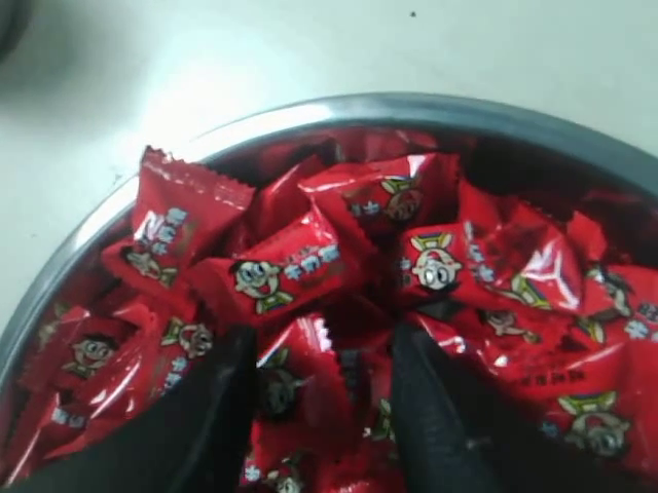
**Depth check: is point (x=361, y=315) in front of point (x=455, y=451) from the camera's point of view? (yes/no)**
No.

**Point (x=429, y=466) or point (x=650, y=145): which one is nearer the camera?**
Point (x=429, y=466).

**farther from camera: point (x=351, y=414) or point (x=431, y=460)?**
Point (x=351, y=414).

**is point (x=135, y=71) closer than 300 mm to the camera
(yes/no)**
Yes.

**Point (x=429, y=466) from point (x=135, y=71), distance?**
Around 179 mm.

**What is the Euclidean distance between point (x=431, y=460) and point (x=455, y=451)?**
Around 17 mm.

